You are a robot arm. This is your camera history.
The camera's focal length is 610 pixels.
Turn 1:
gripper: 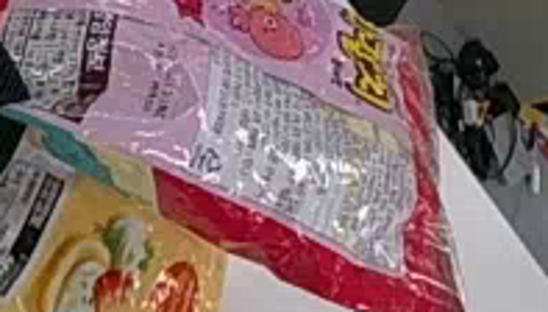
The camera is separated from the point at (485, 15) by 2.18 m.
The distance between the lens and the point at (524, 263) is 0.68 m.
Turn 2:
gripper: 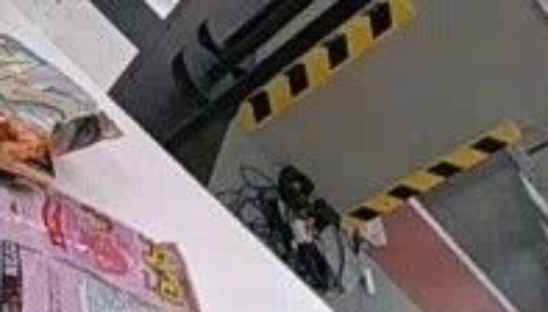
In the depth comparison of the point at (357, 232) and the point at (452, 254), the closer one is the point at (357, 232).
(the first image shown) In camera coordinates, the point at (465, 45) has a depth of 2.25 m.
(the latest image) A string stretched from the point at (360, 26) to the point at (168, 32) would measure 0.76 m.
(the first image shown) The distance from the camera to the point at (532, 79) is 2.27 m.
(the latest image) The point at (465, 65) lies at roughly 2.17 m from the camera.
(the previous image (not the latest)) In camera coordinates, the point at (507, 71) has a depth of 2.29 m.
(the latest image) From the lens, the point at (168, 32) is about 2.37 m away.
